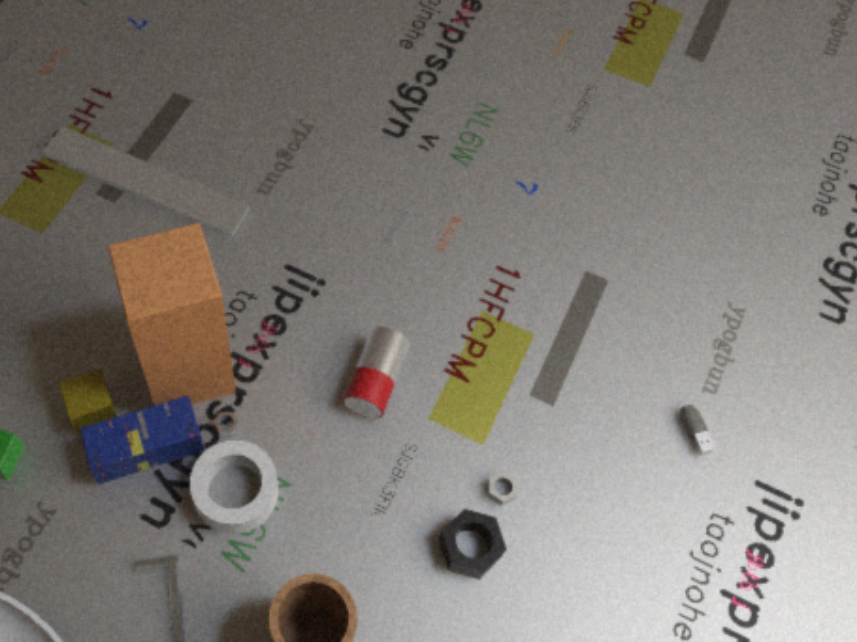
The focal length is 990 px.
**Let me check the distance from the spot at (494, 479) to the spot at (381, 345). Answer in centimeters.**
Around 10.2 cm.

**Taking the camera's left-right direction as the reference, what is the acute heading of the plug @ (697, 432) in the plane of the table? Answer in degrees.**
Around 73°.

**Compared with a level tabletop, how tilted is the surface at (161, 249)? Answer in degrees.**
Around 0°.

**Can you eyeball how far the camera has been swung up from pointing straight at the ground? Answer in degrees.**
Around 29°.

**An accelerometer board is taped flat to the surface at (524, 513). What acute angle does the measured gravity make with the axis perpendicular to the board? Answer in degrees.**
Around 0°.

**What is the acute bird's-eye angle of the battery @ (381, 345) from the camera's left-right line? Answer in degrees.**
Around 72°.

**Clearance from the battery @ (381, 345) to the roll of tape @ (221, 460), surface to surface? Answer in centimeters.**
Around 5.7 cm.

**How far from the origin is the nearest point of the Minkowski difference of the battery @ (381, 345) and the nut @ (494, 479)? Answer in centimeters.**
Around 7.2 cm.

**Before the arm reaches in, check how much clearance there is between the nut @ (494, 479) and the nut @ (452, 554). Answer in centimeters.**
Around 1.3 cm.

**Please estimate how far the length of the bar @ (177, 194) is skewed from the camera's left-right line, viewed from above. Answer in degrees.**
Around 23°.

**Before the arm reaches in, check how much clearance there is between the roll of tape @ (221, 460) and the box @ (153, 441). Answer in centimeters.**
Around 0.7 cm.

